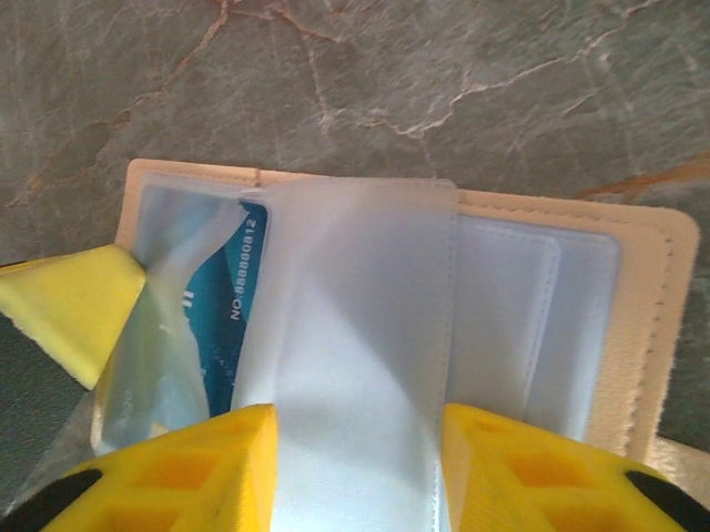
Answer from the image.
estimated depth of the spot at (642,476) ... 63mm
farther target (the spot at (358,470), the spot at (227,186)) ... the spot at (227,186)
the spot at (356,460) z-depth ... 101mm
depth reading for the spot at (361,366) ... 101mm
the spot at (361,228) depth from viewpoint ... 102mm
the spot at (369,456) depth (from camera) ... 100mm
